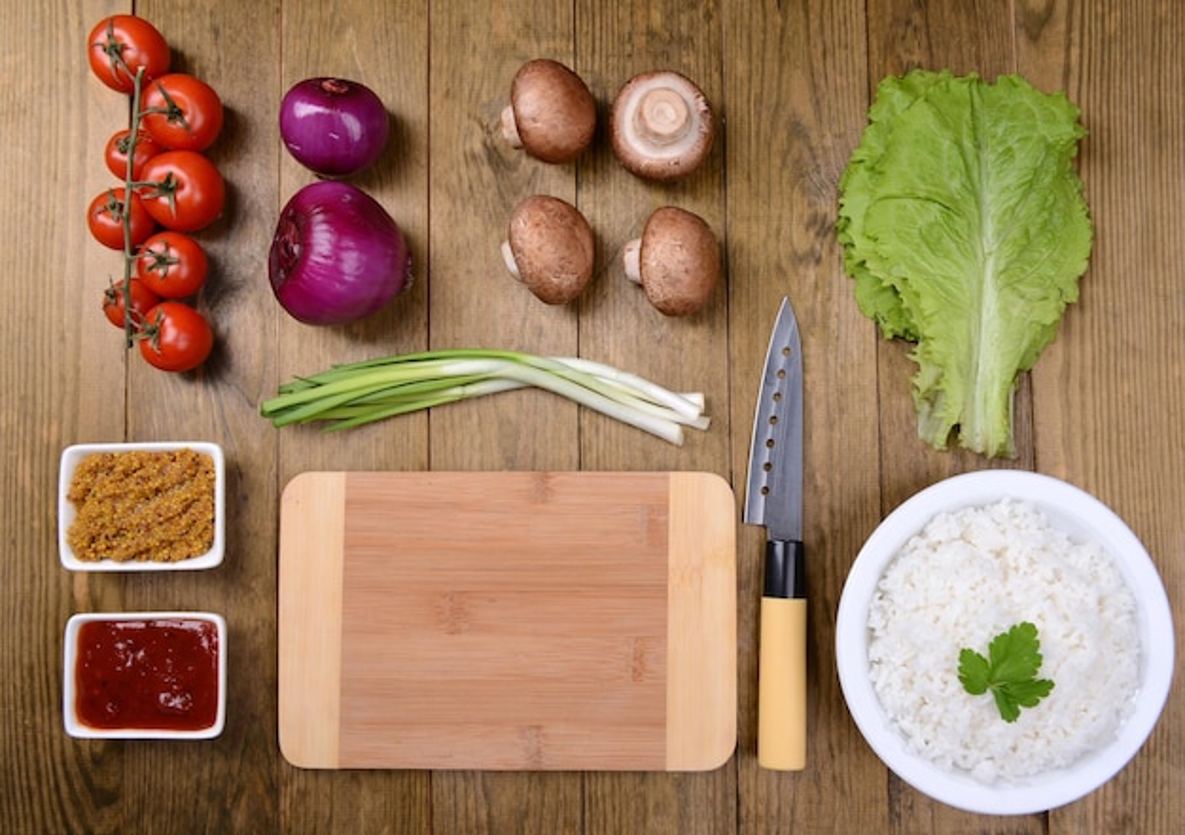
As the crow flies, the kitchen knife @ (782, 550) to the white ceramic dish @ (1078, 527) is 0.150 m.
As the crow flies, the white bowl of rice @ (981, 599) to the green onion @ (479, 379) is 0.291 m.
As the crow flies, the square white bowl @ (139, 565) to the spot at pixel (951, 402) is 0.446 m.
As the crow flies, the spot at pixel (33, 667) to the spot at pixel (114, 207) is 0.263 m.
Along the camera's viewing axis, the white ceramic dish @ (1078, 527) is 0.696 m out.
The square white bowl @ (139, 565) lies at roughly 0.739 m from the camera.
From the viewpoint of this photo, the spot at pixel (951, 402) is 0.745 m away.
The camera is separated from the green onion @ (479, 379) by 0.768 m.
